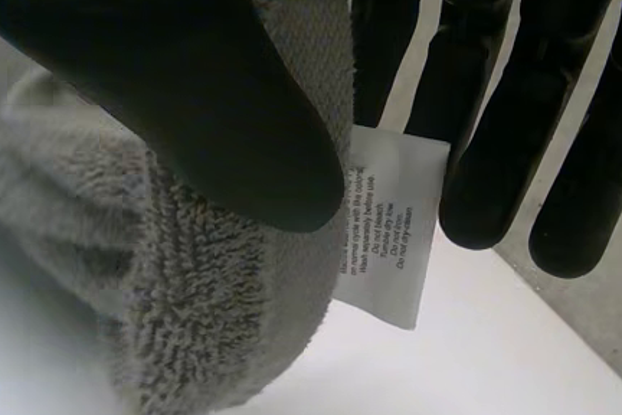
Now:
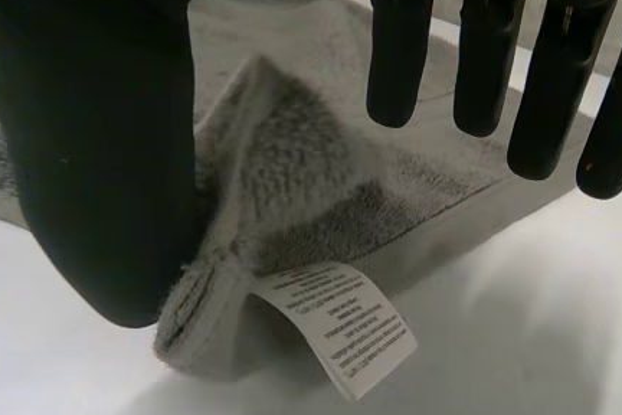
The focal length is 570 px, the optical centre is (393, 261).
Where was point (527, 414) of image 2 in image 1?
out of view
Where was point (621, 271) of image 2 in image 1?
out of view
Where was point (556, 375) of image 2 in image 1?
out of view
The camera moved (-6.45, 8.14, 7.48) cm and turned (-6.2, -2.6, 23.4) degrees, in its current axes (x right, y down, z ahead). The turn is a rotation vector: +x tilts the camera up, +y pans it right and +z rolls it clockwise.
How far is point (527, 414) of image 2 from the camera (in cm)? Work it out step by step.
In image 1: out of view, so can't triangulate
Depth by eye ≈ 15.3 cm
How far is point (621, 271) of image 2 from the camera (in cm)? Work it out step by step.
In image 1: out of view, so can't triangulate
Depth by eye ≈ 23.4 cm
